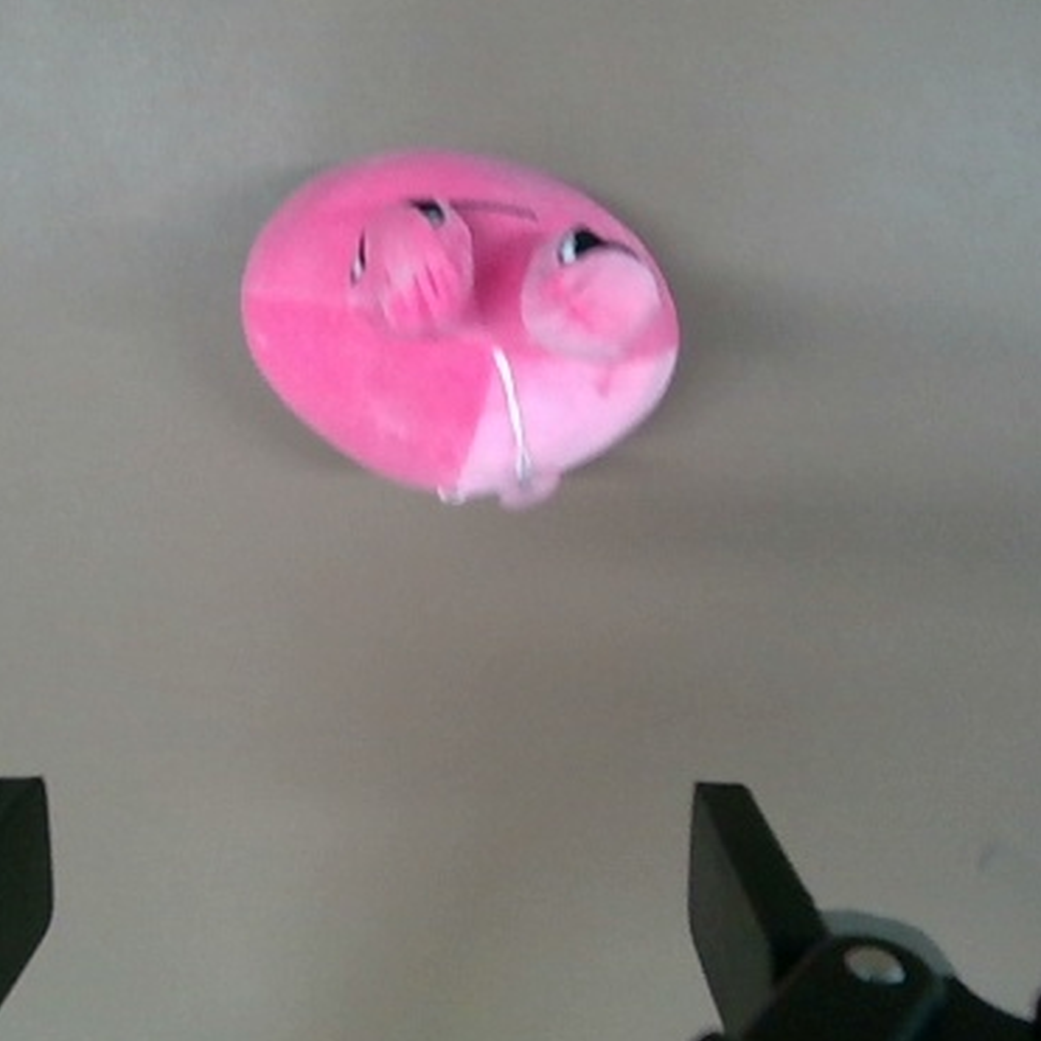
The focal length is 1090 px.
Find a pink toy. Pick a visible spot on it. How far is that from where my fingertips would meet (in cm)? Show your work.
Where the fingertips would meet: at (369, 846), depth: about 16.4 cm
Pink toy: at (450, 312), depth: about 38.9 cm
Forward = object depth - fingertip depth = 38.9 - 16.4 = 22.5 cm
Right of the fingertips: about 1.5 cm
Down from the fingertips: about -10.6 cm
Straight-line distance = sqrt(forward^2 + right^2 + down^2) = sqrt(22.5^2 + 1.5^2 + (-10.6)^2) = 24.9 cm
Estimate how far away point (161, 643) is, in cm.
58.2
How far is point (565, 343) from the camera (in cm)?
38.6
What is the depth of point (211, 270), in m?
0.542
